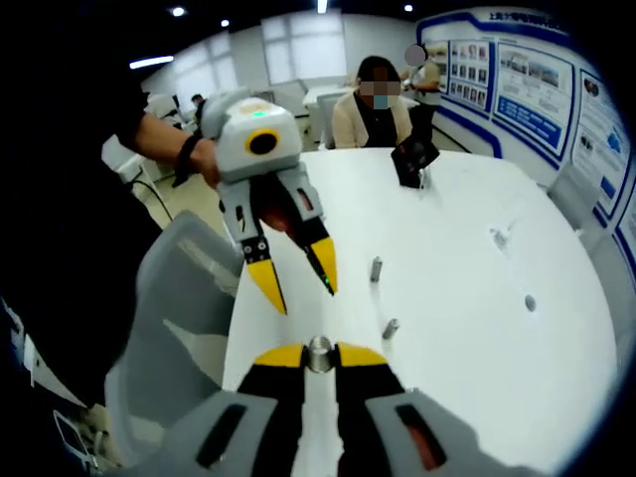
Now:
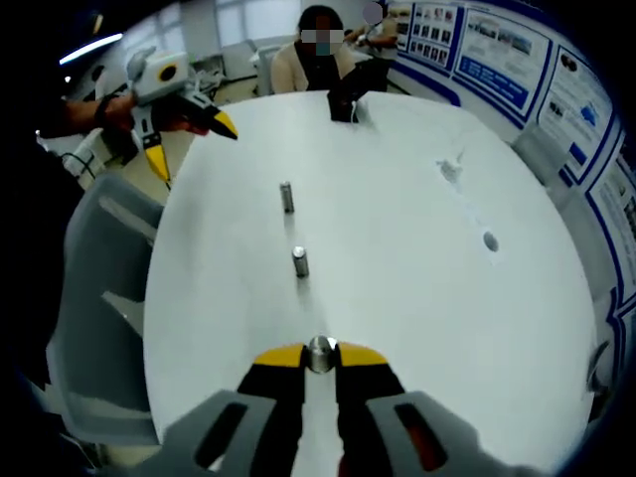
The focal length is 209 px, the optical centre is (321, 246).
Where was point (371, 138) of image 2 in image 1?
[434, 207]
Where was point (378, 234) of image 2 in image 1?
[444, 303]
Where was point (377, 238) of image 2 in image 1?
[444, 307]
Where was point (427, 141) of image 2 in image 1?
[482, 207]
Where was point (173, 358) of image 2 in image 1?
hidden
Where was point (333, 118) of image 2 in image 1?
[401, 184]
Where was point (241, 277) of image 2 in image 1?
[333, 337]
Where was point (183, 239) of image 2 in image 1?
hidden
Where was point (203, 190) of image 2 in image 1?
[287, 248]
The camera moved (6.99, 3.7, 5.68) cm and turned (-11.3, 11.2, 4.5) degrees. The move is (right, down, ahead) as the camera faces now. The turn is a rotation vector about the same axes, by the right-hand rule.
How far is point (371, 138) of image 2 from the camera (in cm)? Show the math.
Match in image 1: (434, 207)
Lens distortion: too large to triangulate
Depth by eye ~ 42.5 cm
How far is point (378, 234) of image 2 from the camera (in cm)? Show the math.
Match in image 1: (444, 303)
Lens distortion: too large to triangulate
Depth by eye ~ 29.3 cm
